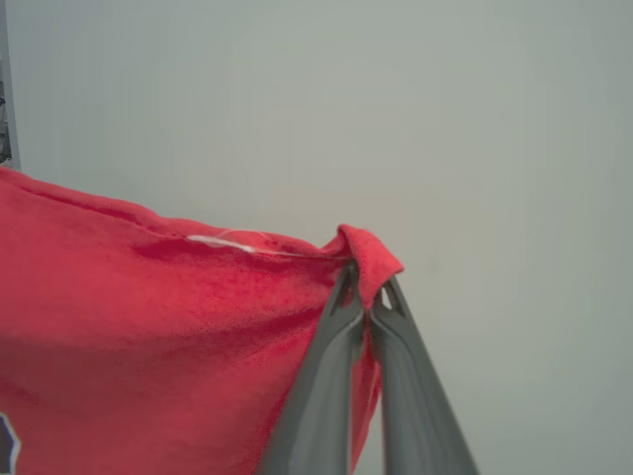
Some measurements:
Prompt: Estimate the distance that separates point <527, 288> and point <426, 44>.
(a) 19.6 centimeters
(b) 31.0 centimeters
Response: (b) 31.0 centimeters

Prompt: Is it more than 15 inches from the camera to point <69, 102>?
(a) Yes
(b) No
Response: (a) Yes

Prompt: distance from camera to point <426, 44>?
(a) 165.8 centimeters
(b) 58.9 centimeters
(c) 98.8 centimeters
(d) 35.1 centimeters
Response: (d) 35.1 centimeters

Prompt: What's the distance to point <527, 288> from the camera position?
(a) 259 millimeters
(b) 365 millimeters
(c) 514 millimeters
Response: (b) 365 millimeters

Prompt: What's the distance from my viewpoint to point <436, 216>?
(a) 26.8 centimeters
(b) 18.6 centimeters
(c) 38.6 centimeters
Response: (c) 38.6 centimeters

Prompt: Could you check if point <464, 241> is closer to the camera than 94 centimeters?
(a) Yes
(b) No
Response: (a) Yes

